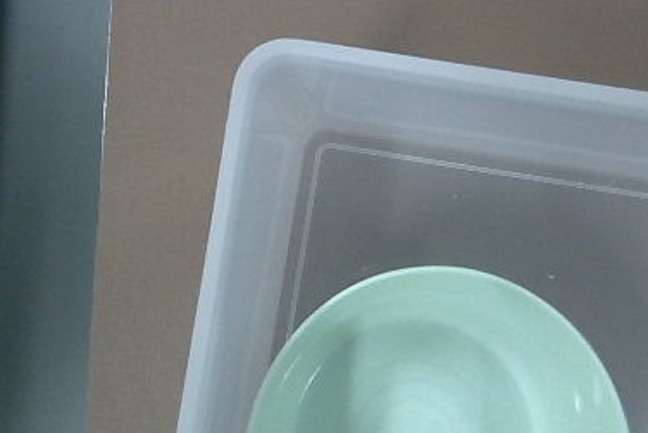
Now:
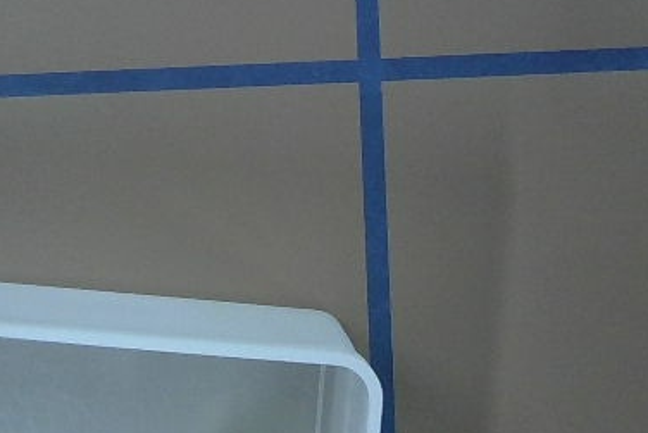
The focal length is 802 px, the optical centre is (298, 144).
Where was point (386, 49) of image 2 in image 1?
out of view
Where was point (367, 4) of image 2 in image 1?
out of view
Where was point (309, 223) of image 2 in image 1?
out of view
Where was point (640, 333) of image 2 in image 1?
out of view
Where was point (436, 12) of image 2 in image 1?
out of view
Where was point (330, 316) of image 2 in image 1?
out of view
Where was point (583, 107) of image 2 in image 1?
out of view
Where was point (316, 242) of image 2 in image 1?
out of view
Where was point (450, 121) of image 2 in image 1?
out of view
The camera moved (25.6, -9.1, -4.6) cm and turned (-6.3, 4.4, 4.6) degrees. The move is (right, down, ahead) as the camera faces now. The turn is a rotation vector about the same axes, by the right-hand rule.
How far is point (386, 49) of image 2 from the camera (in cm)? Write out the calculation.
In image 1: out of view, so can't triangulate
Depth ≈ 34.6 cm
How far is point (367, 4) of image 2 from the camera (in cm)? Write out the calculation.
In image 1: out of view, so can't triangulate
Depth ≈ 34.6 cm
